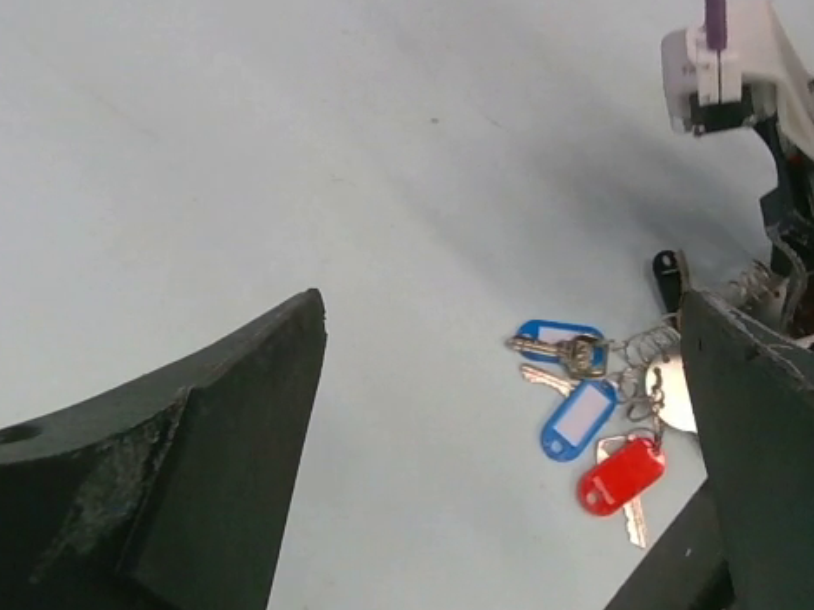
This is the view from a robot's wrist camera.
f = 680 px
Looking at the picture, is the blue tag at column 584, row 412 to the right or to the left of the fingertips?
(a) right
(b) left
a
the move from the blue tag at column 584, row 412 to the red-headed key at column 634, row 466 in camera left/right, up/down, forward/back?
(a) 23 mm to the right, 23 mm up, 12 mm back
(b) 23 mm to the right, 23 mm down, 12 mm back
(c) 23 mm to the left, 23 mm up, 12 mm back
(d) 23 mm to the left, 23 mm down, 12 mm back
b
